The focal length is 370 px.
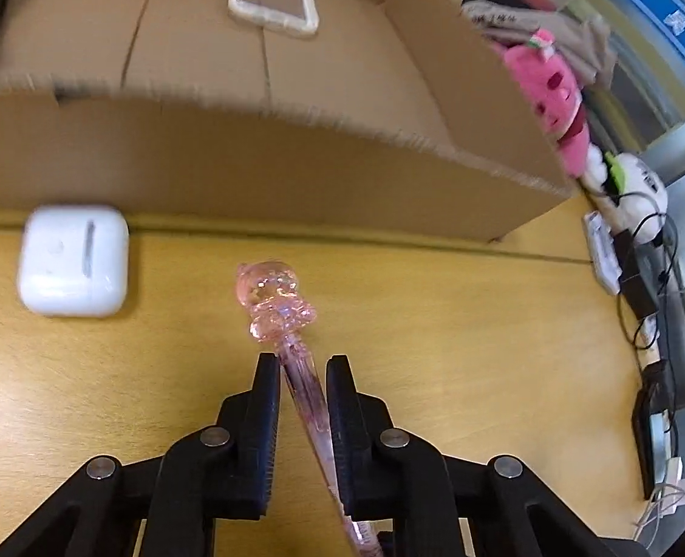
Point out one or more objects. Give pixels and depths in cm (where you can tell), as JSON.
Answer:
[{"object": "pink plush", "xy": [547, 92], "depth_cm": 36.3}, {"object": "wooden table", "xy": [458, 335], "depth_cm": 21.7}, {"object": "white plush", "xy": [632, 183]}]

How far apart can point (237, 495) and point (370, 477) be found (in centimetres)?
2.8

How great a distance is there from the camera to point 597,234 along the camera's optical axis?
16.40 inches

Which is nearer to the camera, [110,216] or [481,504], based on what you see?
[481,504]

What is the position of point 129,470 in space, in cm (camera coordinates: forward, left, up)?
(6.6, 4.7, -4.4)

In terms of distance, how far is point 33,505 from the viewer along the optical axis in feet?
0.264

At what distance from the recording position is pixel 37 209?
4.15 inches

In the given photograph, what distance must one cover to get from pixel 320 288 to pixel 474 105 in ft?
0.714

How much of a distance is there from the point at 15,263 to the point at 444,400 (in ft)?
0.718

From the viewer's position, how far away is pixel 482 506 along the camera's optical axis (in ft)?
0.223

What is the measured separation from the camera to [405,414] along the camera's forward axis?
0.177 m

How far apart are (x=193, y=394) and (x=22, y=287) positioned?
77mm

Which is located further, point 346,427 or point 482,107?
point 482,107

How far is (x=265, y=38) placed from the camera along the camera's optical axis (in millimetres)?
228

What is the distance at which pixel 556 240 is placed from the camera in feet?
1.155

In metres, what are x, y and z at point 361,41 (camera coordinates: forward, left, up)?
(0.296, -0.023, 0.219)

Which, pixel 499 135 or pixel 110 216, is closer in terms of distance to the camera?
pixel 110 216

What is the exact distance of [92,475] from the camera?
5.7 centimetres
